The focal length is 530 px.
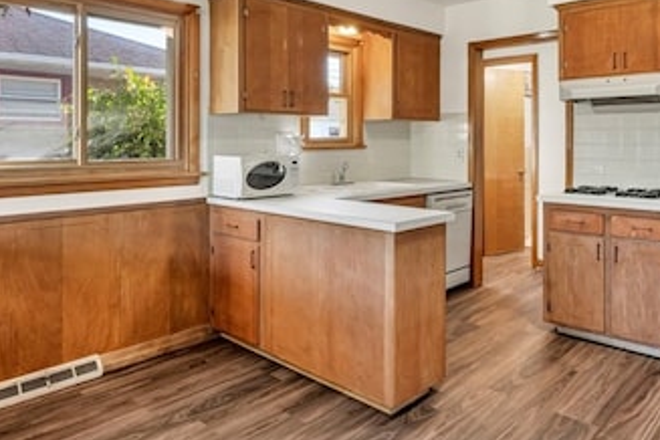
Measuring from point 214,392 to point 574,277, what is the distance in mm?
2292

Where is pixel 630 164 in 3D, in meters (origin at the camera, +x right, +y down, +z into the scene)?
(2.13, -0.40, 3.63)

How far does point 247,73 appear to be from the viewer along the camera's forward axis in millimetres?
3268

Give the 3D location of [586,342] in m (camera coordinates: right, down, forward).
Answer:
(1.65, 0.76, 3.47)

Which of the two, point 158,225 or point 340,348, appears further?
point 158,225

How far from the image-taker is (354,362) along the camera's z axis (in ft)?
8.85

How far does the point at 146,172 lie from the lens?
327 centimetres

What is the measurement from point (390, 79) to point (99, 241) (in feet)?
8.34

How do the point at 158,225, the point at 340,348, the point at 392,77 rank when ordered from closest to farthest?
1. the point at 340,348
2. the point at 158,225
3. the point at 392,77

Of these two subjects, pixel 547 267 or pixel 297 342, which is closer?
pixel 297 342

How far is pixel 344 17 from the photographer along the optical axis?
3798 mm

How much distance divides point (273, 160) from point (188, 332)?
1197mm

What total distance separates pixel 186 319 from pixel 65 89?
155 centimetres

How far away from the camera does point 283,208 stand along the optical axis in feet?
9.56

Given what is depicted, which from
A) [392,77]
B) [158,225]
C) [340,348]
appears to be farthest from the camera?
[392,77]

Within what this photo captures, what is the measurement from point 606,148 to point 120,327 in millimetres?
3446

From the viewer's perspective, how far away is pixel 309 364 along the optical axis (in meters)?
2.93

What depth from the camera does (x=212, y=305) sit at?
3.56 metres

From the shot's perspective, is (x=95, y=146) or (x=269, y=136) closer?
(x=95, y=146)

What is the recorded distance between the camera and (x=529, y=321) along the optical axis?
3.86 metres

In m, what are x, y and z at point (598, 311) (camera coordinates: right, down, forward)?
(1.69, 0.56, 3.36)

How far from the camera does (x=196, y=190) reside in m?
3.45

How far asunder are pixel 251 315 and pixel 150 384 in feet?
2.06
